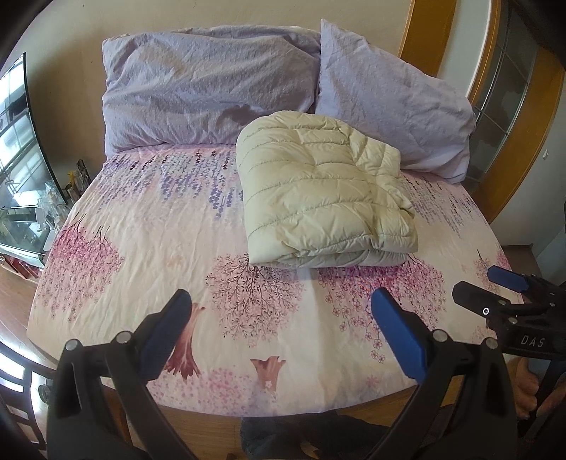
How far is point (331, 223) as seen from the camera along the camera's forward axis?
0.249 metres

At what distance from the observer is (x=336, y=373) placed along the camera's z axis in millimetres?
217

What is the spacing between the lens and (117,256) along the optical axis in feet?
0.891

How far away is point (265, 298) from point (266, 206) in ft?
0.391

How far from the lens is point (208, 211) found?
35.7cm

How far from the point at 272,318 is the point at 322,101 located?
494 millimetres

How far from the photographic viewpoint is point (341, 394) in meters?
0.199

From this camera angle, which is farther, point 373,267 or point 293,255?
point 373,267

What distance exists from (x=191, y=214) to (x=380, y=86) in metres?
0.515

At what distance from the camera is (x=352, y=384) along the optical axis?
20.8cm

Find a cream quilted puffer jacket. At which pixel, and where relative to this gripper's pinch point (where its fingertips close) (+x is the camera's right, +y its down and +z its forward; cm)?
(322, 191), offset (5.1, -8.4, 13.7)

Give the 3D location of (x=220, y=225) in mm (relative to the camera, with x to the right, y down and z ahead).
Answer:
(-100, -8, 342)

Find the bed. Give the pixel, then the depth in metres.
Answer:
(148, 226), 0.318 metres

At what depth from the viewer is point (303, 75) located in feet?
1.382

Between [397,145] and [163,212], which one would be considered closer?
[163,212]

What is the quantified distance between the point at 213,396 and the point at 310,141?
0.399m

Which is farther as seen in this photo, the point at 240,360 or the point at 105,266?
the point at 105,266

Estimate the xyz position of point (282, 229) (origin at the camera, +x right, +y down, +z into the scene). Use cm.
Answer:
(0.1, 0.0, 25.6)

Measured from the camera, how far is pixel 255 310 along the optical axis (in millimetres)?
262
